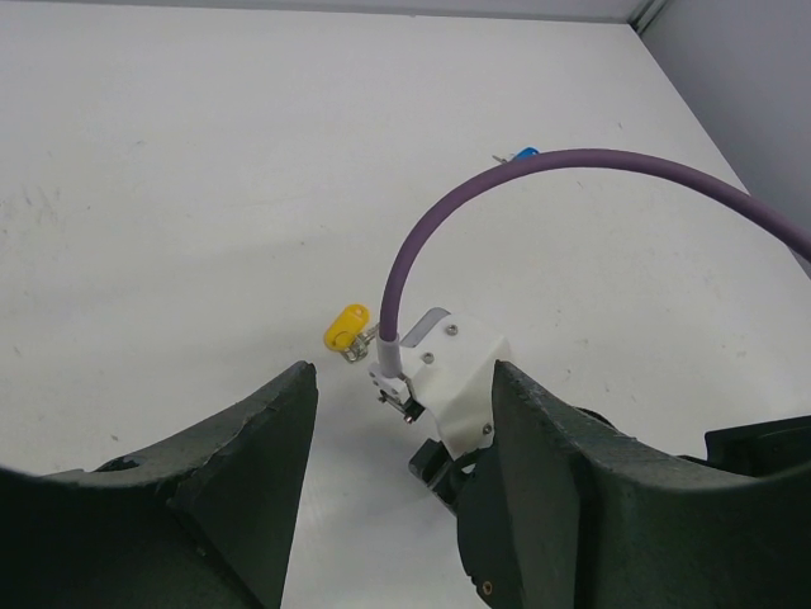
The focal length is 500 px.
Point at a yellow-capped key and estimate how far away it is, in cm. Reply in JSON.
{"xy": [347, 326], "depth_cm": 41.7}
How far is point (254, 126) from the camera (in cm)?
48.1
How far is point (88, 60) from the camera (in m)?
0.46
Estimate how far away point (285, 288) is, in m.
0.42
